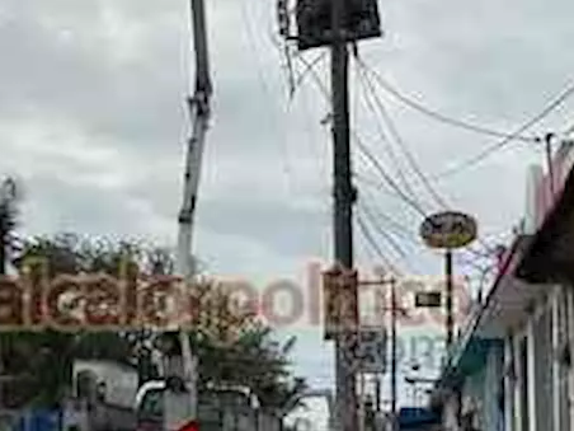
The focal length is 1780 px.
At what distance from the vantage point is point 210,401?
891 inches

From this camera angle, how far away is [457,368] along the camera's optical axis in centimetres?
3747

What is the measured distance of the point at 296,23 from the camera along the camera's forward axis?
27.7 metres

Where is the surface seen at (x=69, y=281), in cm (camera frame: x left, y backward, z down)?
(765, -6205, 232)

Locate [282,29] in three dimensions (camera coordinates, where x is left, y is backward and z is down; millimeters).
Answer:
(75, -28010, -2912)

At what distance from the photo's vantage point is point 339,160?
87.6 feet

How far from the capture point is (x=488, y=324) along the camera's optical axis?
89.3 ft

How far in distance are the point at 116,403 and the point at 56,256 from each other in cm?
4492

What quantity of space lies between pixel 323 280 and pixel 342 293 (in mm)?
686

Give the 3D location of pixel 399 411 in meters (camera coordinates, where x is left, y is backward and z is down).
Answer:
(-3.96, -63.10, 6.92)

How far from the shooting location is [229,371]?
65060mm

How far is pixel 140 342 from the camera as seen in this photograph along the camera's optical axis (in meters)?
62.2

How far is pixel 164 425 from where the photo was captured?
2225cm

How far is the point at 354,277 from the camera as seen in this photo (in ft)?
86.7

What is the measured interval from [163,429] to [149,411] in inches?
22.6
